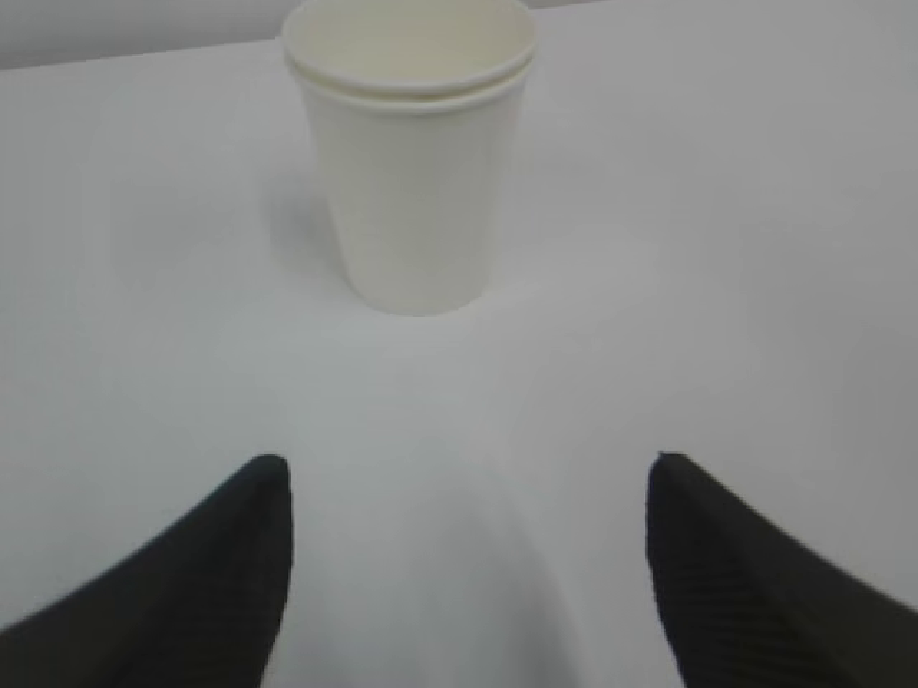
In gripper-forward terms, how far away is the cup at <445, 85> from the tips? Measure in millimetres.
84
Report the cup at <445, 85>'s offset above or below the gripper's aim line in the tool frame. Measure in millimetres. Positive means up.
64
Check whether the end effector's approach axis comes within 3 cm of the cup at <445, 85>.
no
